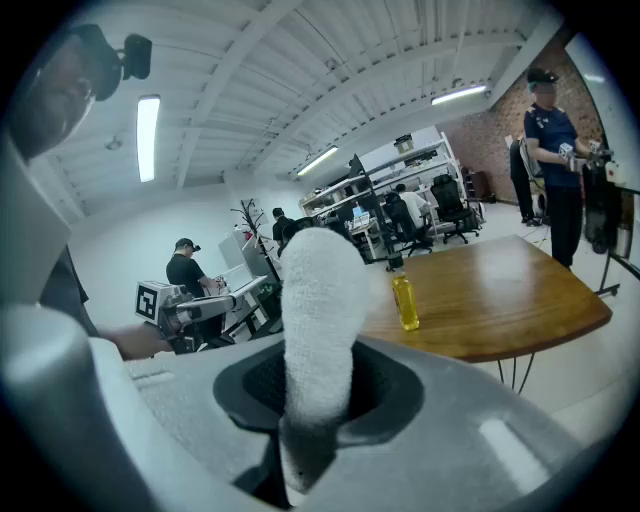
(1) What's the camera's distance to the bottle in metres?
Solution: 0.32 meters.
